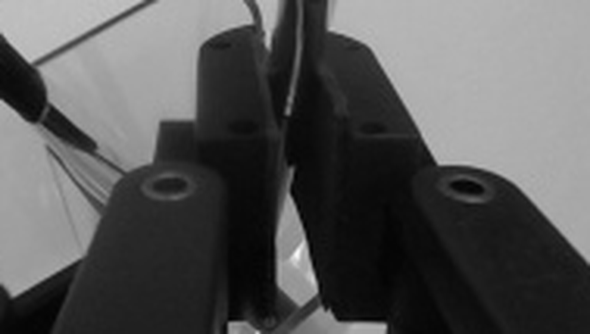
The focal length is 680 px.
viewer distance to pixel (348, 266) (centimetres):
9.4
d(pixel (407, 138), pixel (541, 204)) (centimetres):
16.0
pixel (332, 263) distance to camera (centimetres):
9.4
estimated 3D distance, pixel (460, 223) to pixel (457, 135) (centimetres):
17.4
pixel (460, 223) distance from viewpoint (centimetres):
7.5
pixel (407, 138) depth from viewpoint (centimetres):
8.8
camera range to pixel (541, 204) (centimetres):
23.2
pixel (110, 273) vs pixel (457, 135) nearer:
pixel (110, 273)
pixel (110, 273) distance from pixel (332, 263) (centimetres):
3.8
